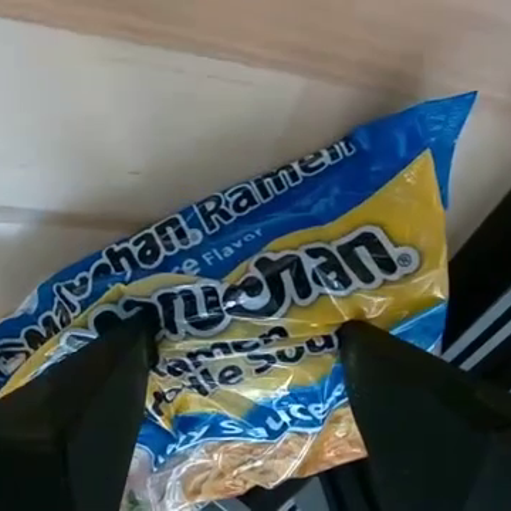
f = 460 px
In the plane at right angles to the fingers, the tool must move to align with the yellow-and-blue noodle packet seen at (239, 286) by 1 mm to the left and 14 mm up.
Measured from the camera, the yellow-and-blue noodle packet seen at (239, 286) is 102 mm away.
